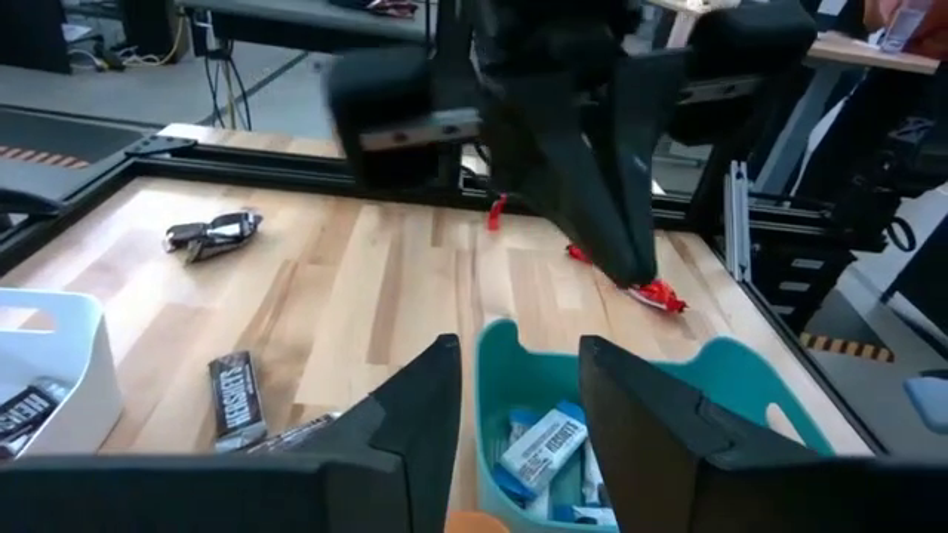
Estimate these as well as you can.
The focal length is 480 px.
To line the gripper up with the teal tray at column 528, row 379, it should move 2.5 cm right and 13.9 cm down.
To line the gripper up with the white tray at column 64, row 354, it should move 27.4 cm left and 9.8 cm down.
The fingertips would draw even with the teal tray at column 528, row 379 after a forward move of 20.6 cm.
